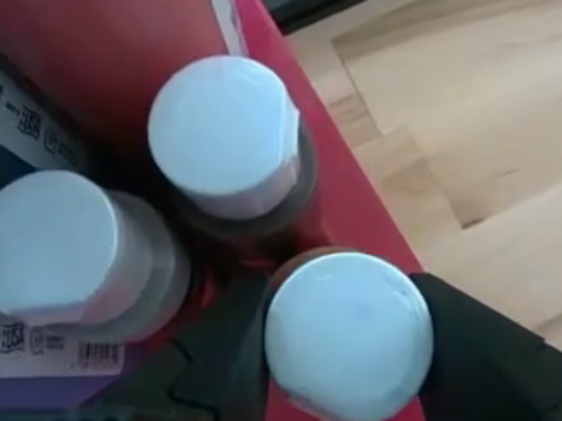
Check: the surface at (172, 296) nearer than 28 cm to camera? Yes
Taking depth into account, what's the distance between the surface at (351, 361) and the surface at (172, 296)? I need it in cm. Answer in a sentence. distance from the surface at (351, 361) to the surface at (172, 296) is roughly 4.9 cm
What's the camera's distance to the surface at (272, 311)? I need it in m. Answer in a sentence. In this image, the depth of the surface at (272, 311) is roughly 0.088 m.
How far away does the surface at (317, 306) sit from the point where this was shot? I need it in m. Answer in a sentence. Measured from the camera, the surface at (317, 306) is 0.087 m away.
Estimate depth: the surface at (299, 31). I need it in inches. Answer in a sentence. The surface at (299, 31) appears at a camera distance of 8.4 in.
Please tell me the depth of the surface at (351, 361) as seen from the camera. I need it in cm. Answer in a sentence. The distance from the camera to the surface at (351, 361) is 8.6 cm.
